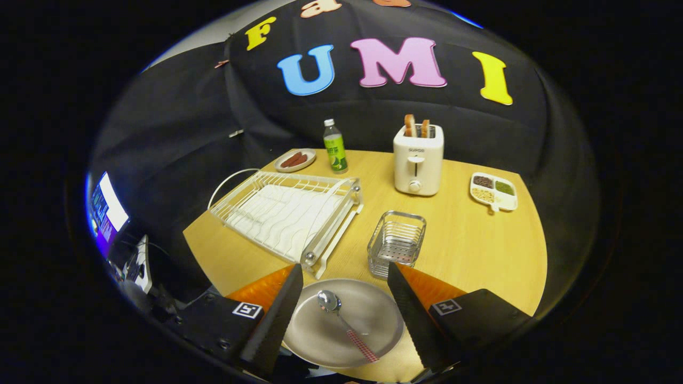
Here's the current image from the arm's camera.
How far is the shiny spoon at (328, 301) to the spot at pixel (427, 204)?
=> 34.3 cm.
Please compare the round grey plate at (367, 312) and the white dish rack at (285, 214) and say which is nearer to the camera.
=> The round grey plate.
So how far away from us is the spot at pixel (306, 149) in this picture?
=> 79.9 cm.
The spot at pixel (201, 199) from the round grey plate at (367, 312), distance?
=> 113.9 cm.
Say whether the shiny spoon at (328, 301) sits closer to the lens than the spot at pixel (427, 204) does.
=> Yes.
Distance of the spot at pixel (410, 120) from the lens?
=> 38.6 cm.
the depth at the spot at pixel (443, 204)?
=> 40.1 cm.
